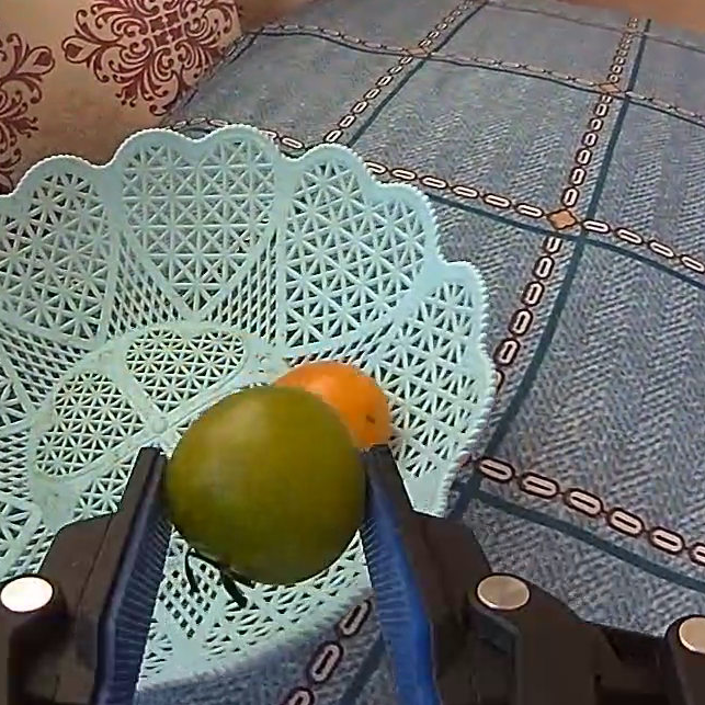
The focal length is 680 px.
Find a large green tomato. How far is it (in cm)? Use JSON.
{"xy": [268, 487], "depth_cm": 10.0}
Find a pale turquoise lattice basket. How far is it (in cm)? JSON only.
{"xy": [6, 325], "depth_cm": 26.1}
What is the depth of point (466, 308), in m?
0.191
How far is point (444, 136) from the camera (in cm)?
33.4
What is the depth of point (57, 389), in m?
0.257
